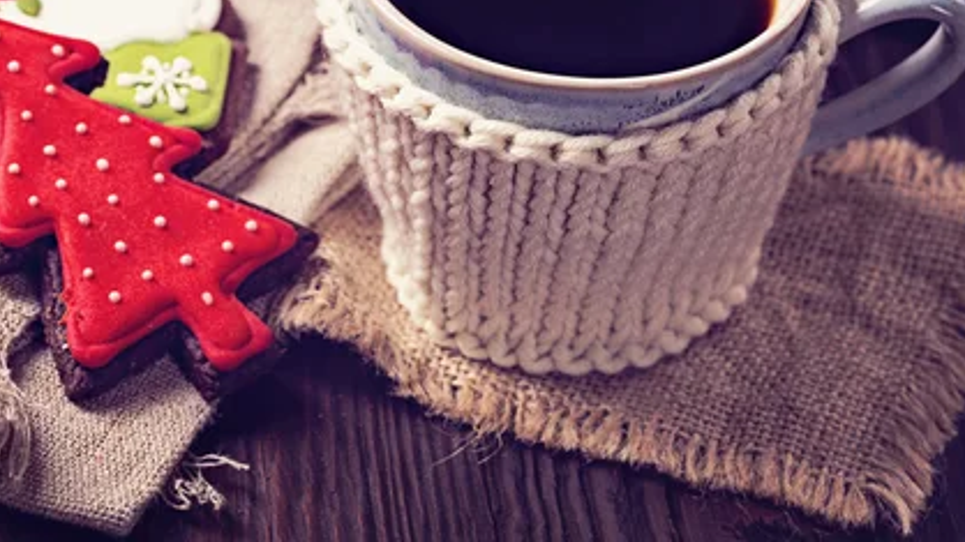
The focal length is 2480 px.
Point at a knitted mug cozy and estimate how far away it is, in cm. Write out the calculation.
Location: (575, 206)
Opposite edges: (382, 211), (779, 197)
Apparent size = sqrt((779 - 382)^2 + (211 - 197)^2) = 397 px
Real size: about 7.5 cm
Distance = focal length * real size / apparent size = 2480 * 7.5 / 397 = 46.9 cm
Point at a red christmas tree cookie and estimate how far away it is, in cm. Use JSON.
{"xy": [111, 201], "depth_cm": 49.3}
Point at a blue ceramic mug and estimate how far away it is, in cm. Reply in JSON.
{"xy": [659, 88], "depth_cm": 43.9}
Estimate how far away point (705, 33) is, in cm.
46.7
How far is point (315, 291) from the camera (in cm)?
50.7
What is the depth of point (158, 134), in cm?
50.4
